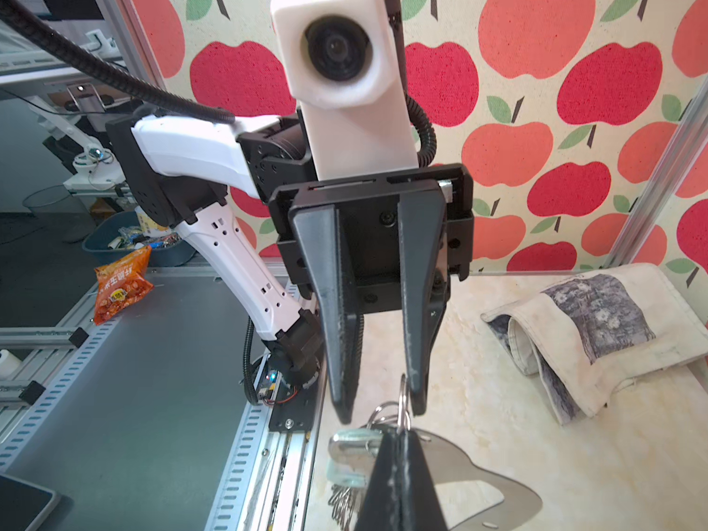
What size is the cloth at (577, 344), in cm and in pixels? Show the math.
Real size ≈ 34.8 cm
Edge pixels: (522, 373), (677, 292)
Apparent size = √((677 − 522)² + (373 − 292)²) = 175 px
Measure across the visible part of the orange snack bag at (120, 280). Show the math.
Real size ≈ 10.3 cm
Edge pixels: (112, 262), (131, 303)
Apparent size = √((131 − 112)² + (303 − 262)²) = 45 px
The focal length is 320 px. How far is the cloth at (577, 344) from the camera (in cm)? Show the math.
Distance = focal length × real size / apparent size = 320 × 34.8 / 175 = 63.6 cm
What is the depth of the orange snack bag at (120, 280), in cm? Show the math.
Distance = focal length × real size / apparent size = 320 × 10.3 / 45 = 73.2 cm
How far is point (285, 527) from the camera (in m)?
0.441
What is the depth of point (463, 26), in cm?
51.9
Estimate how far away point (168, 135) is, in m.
0.282
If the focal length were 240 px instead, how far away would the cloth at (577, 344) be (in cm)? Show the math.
Distance = focal length × real size / apparent size = 240 × 34.8 / 175 = 47.7 cm
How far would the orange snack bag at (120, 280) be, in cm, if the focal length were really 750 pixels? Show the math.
Distance = focal length × real size / apparent size = 750 × 10.3 / 45 = 171.7 cm
